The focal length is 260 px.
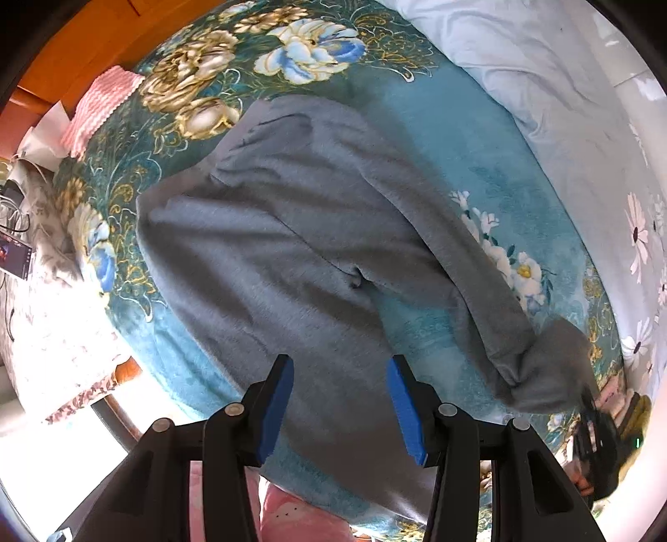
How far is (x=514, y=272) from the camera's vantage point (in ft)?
1.06

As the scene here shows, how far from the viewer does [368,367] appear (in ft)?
1.00

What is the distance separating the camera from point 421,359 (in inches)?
12.38

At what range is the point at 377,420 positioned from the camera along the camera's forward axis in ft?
0.99

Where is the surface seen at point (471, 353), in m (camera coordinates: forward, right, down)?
(0.317, 0.189, 0.088)

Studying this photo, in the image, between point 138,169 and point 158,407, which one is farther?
point 158,407

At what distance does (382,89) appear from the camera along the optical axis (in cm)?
30.5

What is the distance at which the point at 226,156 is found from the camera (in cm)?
29.2

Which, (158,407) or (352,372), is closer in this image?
(352,372)

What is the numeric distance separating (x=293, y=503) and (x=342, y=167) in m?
0.51

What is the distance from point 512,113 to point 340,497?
27.62 inches

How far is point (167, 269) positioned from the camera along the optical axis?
10.66 inches

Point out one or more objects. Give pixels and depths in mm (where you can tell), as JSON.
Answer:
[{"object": "phone", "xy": [17, 254]}, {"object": "teal floral blanket", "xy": [438, 138], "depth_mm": 312}, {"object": "grey sweatshirt", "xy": [300, 234], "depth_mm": 300}, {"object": "pale blue floral sheet", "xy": [555, 84]}, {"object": "pink knitted cloth", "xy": [104, 109]}]

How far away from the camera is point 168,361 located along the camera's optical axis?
309mm

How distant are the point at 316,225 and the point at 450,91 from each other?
0.34 meters

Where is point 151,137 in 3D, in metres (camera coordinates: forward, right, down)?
(0.291, -0.318, -0.262)

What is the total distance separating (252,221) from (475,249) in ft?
0.95
